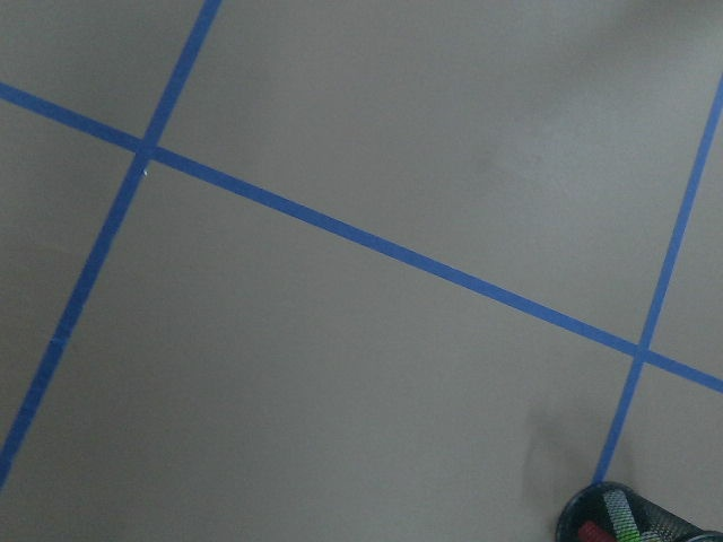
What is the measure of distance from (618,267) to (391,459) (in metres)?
0.23

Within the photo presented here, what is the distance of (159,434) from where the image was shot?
0.34 m

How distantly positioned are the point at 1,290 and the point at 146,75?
0.546 ft

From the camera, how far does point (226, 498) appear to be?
0.35 metres

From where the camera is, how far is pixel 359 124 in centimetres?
37.7

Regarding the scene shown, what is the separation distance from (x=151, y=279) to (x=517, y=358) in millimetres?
268

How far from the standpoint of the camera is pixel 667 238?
0.42 m

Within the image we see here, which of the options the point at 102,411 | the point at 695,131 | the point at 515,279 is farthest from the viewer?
the point at 695,131

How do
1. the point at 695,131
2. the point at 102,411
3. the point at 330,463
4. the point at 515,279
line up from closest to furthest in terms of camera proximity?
the point at 102,411
the point at 330,463
the point at 515,279
the point at 695,131

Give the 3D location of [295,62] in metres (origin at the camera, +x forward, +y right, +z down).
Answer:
(0.369, -0.047, -0.148)

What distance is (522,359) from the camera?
1.301ft

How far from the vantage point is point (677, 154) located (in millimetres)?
428

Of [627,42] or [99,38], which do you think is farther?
[627,42]

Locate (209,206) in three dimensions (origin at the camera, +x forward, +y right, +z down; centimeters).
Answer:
(35.5, -10.3, -4.5)

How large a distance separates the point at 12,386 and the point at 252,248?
0.17 m

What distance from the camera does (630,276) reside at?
1.366ft

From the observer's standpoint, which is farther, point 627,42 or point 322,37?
point 627,42

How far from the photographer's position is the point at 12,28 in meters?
0.33

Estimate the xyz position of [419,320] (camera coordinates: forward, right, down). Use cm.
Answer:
(38.2, 4.2, 3.4)

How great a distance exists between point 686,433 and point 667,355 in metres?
0.07

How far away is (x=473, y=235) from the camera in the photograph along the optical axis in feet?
1.28

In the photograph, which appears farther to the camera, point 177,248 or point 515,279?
point 515,279

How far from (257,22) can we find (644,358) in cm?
38.8
